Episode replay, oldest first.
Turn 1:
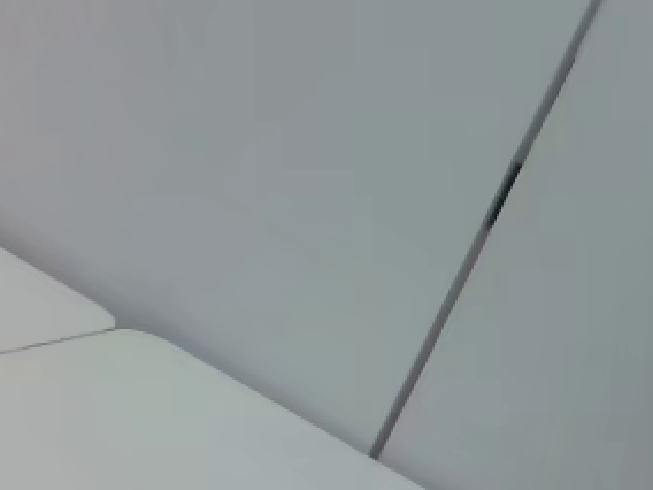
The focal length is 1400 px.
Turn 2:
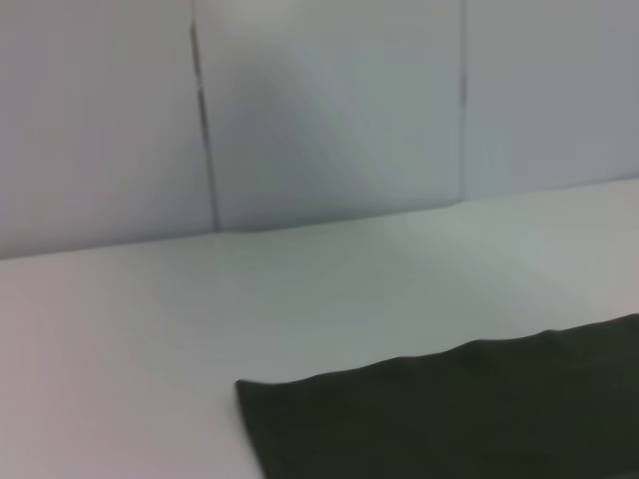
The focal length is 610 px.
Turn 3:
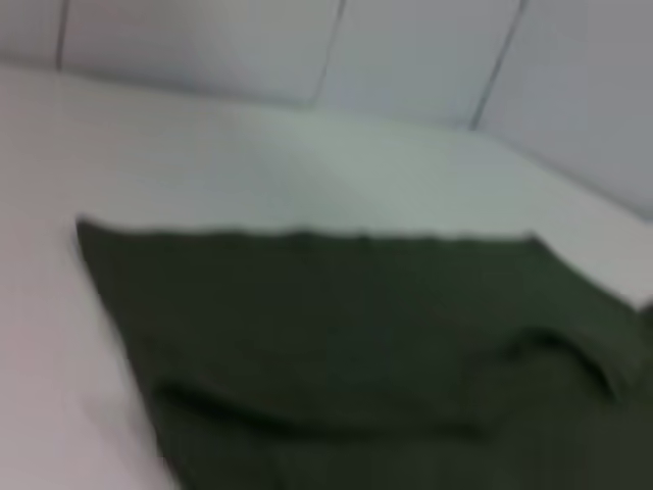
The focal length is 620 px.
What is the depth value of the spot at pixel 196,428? I'd say 33.0 cm.
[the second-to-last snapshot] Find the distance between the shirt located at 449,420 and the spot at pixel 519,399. My estimate is 5.7 cm.
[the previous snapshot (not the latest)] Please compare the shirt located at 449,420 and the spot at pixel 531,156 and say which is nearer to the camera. The shirt located at 449,420 is nearer.
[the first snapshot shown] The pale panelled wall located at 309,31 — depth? I'd say 87.4 cm.
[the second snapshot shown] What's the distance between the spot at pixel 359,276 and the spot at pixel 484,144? I get 38.8 cm.
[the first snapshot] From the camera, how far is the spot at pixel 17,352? 77.7 cm or so.
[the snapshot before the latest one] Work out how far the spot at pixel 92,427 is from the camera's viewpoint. It's 42.2 cm away.
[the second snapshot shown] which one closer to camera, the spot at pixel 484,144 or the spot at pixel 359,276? Closer: the spot at pixel 359,276
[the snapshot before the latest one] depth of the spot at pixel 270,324 Somewhere near 56.4 cm.
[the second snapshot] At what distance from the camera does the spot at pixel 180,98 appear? Roughly 78.5 cm.
